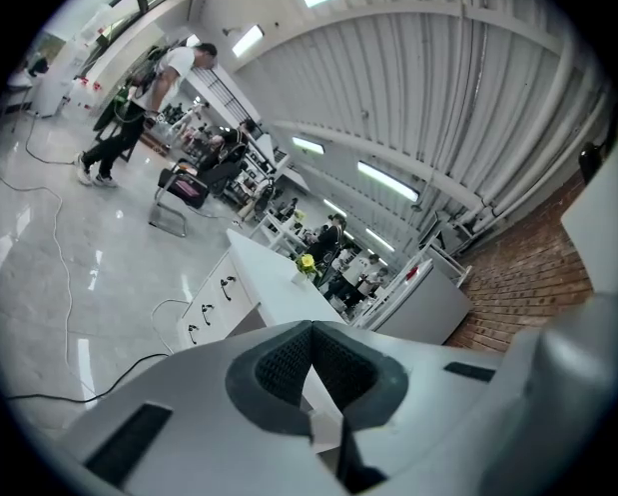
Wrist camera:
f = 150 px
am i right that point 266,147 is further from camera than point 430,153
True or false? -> true
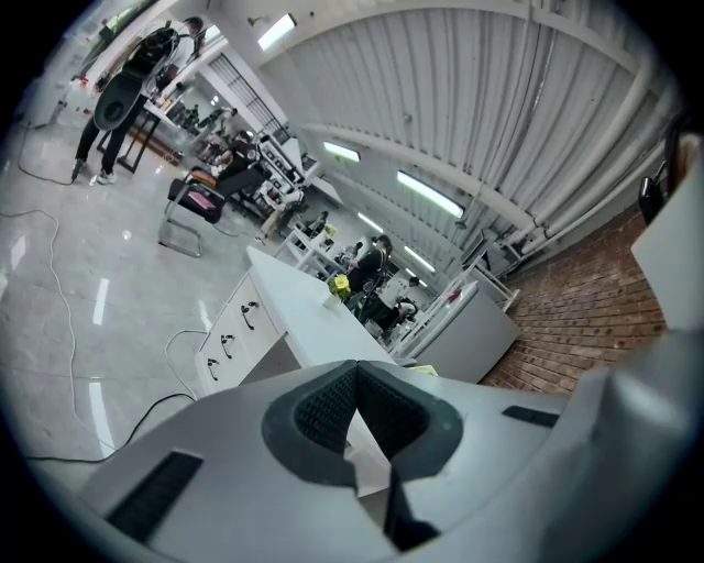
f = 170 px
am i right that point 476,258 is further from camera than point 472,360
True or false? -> true
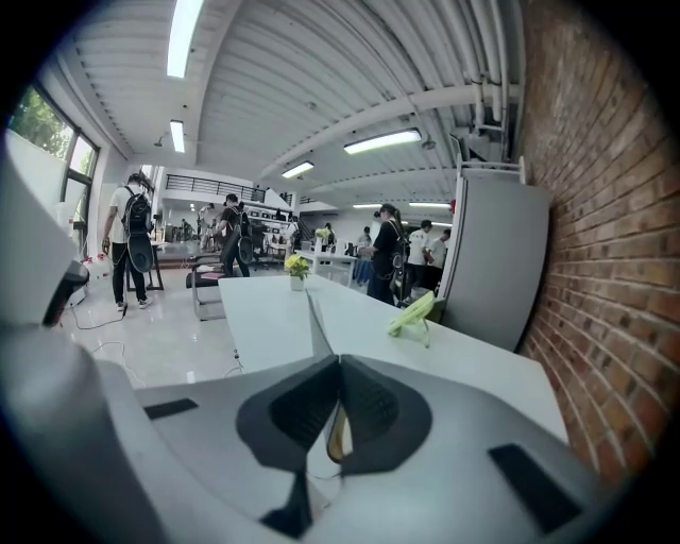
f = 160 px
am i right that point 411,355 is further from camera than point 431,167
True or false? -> false
